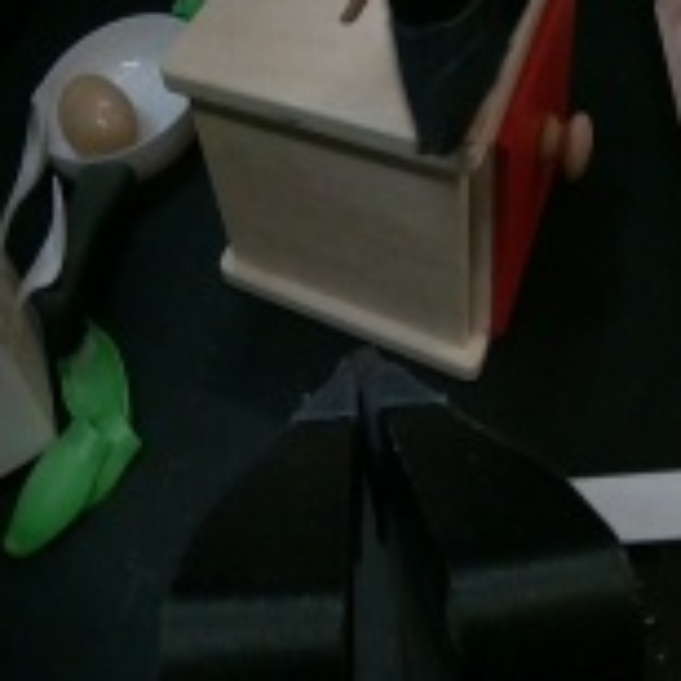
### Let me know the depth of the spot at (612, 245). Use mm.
about 367 mm

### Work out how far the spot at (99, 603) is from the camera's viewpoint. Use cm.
about 31.6 cm

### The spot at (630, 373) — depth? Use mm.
about 330 mm

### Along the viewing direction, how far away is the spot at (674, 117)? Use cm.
about 40.5 cm

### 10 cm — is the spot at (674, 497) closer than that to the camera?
no

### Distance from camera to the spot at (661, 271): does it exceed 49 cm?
no

